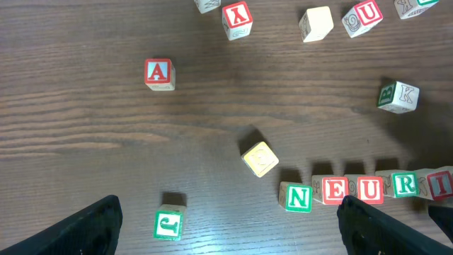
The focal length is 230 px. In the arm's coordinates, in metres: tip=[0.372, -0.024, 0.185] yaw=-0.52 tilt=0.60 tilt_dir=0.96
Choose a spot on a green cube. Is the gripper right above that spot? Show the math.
Green cube: at (170, 213)
Spot straight below the gripper: (217, 177)
Gap right in the picture ≈ -0.050 m
Gap up in the picture ≈ -0.037 m
Picture right, in the arm's axes = (cos(yaw), sin(yaw)) = (cos(-0.52), sin(-0.52)) = (0.868, -0.497)
Picture up, in the arm's axes = (-sin(yaw), cos(yaw)) = (0.497, 0.868)
Move = gap right × picture right + gap up × picture up = -0.050 × (0.868, -0.497) + (-0.037) × (0.497, 0.868) = (-0.062, -0.007) m
Target = tip + move = (0.372, -0.024) + (-0.062, -0.007) = (0.310, -0.031) m
Distance to move = √((-0.062)² + (-0.007)²) = 0.062 m
Lined up (within 0.02 m)? 0.062 ≥ 0.02, so no
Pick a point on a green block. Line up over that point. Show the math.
Green block: at (405, 181)
Spot straight below the gripper: (217, 177)
Gap right in the picture ≈ 0.213 m
Gap up in the picture ≈ -0.001 m
Picture right, in the arm's axes = (cos(yaw), sin(yaw)) = (cos(-0.52), sin(-0.52)) = (0.868, -0.497)
Picture up, in the arm's axes = (-sin(yaw), cos(yaw)) = (0.497, 0.868)
Move = gap right × picture right + gap up × picture up = 0.213 × (0.868, -0.497) + (-0.001) × (0.497, 0.868) = (0.184, -0.107) m
Target = tip + move = (0.372, -0.024) + (0.184, -0.107) = (0.556, -0.131) m
Distance to move = √(0.184² + (-0.107)²) = 0.213 m
Lined up before moving (within 0.02 m)? 0.213 ≥ 0.02, so no
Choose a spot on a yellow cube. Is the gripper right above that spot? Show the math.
Yellow cube: at (260, 159)
Spot straight below the gripper: (217, 177)
Gap right in the picture ≈ 0.047 m
Gap up in the picture ≈ 0.023 m
Picture right, in the arm's axes = (cos(yaw), sin(yaw)) = (cos(-0.52), sin(-0.52)) = (0.868, -0.497)
Picture up, in the arm's axes = (-sin(yaw), cos(yaw)) = (0.497, 0.868)
Move = gap right × picture right + gap up × picture up = 0.047 × (0.868, -0.497) + 0.023 × (0.497, 0.868) = (0.052, -0.003) m
Target = tip + move = (0.372, -0.024) + (0.052, -0.003) = (0.424, -0.027) m
Distance to move = √(0.052² + (-0.003)²) = 0.052 m
Lined up (within 0.02 m)? 0.052 ≥ 0.02, so no
